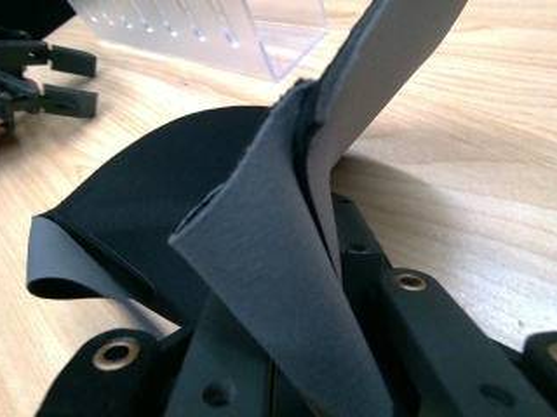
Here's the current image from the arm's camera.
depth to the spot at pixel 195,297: 17 cm
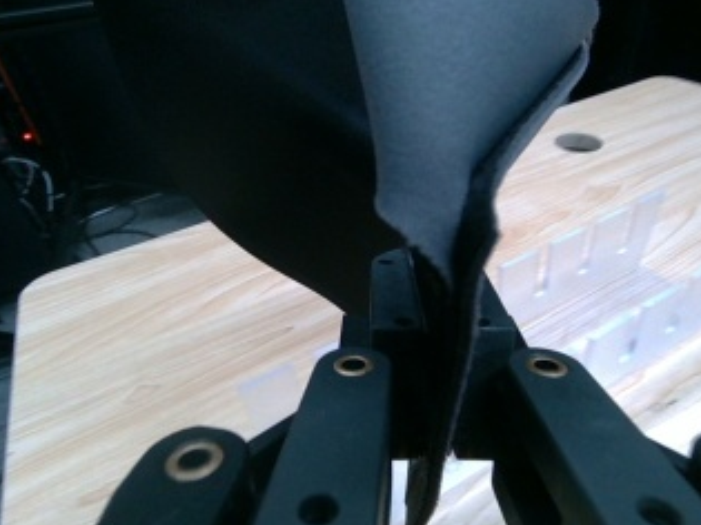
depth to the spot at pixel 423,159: 6 cm
